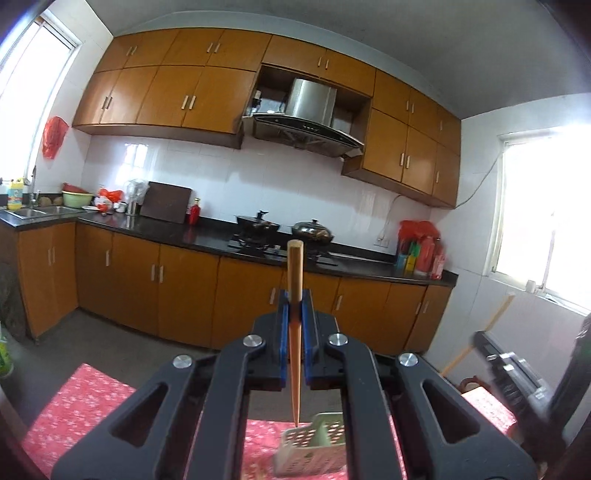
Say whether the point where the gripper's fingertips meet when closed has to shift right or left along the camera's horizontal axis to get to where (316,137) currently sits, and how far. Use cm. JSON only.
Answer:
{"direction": "right", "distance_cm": 15.0}

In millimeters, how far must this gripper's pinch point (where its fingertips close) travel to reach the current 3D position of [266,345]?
54

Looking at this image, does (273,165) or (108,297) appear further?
(273,165)

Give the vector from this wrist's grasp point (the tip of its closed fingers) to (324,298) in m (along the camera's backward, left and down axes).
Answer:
(-1.312, -0.192, 0.336)

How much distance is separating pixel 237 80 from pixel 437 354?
283.8 centimetres

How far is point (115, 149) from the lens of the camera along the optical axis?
152.0 cm

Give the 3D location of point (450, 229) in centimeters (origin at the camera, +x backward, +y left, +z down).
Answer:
(-185.8, -153.3, -12.0)

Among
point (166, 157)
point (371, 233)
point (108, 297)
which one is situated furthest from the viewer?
point (371, 233)

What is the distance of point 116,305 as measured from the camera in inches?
46.65

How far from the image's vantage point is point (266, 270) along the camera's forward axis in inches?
52.91

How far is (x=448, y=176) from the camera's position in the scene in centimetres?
173.4

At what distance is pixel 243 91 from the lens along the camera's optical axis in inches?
52.00

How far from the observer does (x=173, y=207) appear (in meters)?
1.643

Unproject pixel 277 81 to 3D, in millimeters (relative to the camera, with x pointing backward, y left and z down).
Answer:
(-1529, 141, -1318)

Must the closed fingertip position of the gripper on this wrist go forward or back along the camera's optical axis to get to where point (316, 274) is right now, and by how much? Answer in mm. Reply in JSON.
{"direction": "forward", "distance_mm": 1277}

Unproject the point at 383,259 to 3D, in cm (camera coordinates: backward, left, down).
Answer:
(-210.2, -86.4, 17.3)

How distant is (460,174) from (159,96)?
274.3cm

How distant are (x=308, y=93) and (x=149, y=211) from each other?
5.136 feet

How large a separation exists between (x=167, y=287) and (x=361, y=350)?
1450mm

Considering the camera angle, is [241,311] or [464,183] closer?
[241,311]

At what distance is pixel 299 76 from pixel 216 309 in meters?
1.778

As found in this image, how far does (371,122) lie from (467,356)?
2085 mm

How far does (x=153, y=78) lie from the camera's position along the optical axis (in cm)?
115.1

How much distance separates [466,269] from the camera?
1.574 metres

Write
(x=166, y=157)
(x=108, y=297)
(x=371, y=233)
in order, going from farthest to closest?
1. (x=371, y=233)
2. (x=166, y=157)
3. (x=108, y=297)

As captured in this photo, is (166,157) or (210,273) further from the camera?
(166,157)

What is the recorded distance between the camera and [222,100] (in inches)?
51.38
